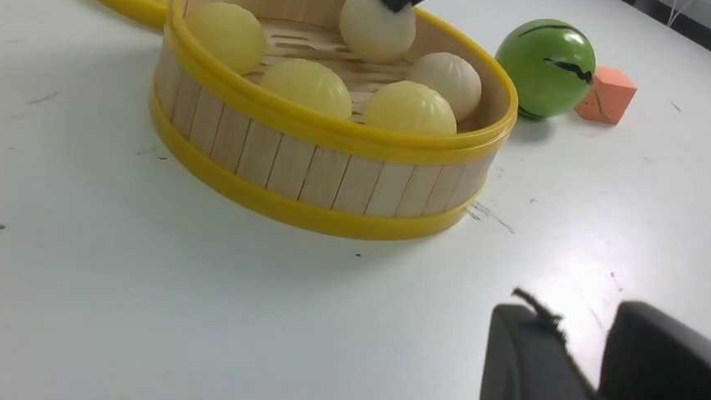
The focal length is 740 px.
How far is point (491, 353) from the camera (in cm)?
11.5
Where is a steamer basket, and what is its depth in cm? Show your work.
Location: (341, 177)
Endpoints: (163, 41), (487, 171)
Size in pixels = sqrt((487 - 163)^2 + (171 - 41)^2) = 349 px
Physical size ≈ 20.0 cm
Depth = focal length * physical size / size in pixels = 740 * 20.0 / 349 = 42.4 cm
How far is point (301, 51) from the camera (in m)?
0.52
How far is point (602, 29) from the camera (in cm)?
86.5
